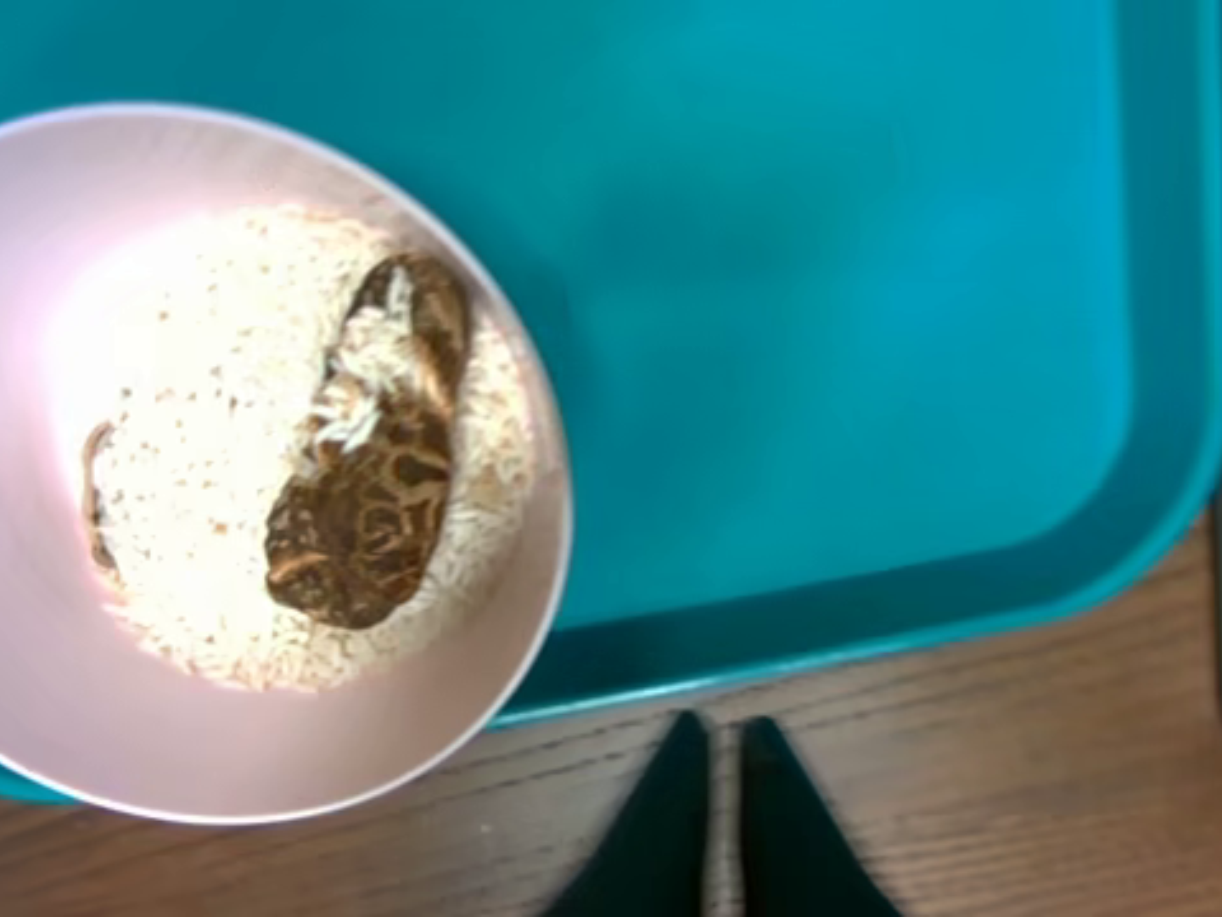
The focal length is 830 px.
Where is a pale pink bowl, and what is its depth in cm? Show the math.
Pixel: (169, 747)
Opposite edges: (240, 118), (240, 821)
Apparent size = 821 - 118 = 703 px
Actual size ≈ 11.9 cm
Distance = focal length * actual size / apparent size = 830 * 11.9 / 703 = 14.0 cm
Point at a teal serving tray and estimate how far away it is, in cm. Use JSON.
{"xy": [846, 220], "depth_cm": 17.7}
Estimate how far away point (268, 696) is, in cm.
16.7
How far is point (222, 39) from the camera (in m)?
0.160
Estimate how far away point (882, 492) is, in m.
0.190
